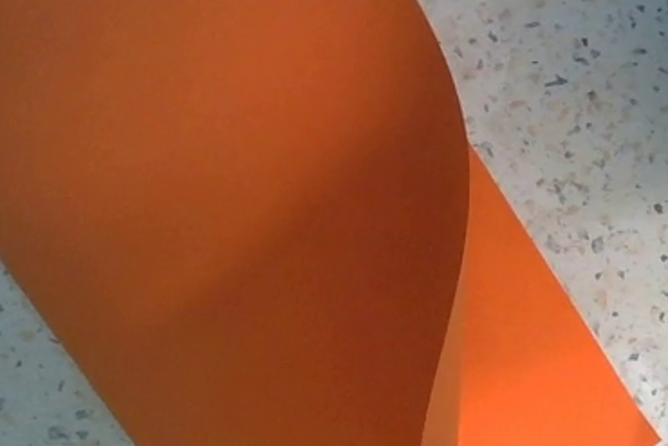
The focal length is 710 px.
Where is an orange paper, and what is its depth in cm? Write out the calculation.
Pixel: (185, 102)
Edges: (43, 314), (432, 36)
Span in the image = √((432 − 43)² + (314 − 36)²) = 478 px
Actual span ≈ 10.1 cm
Distance = focal length × actual span / span in the image = 710 × 10.1 / 478 = 15.0 cm
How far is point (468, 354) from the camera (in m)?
0.16
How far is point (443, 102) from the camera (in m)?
0.16
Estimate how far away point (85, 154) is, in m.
0.14
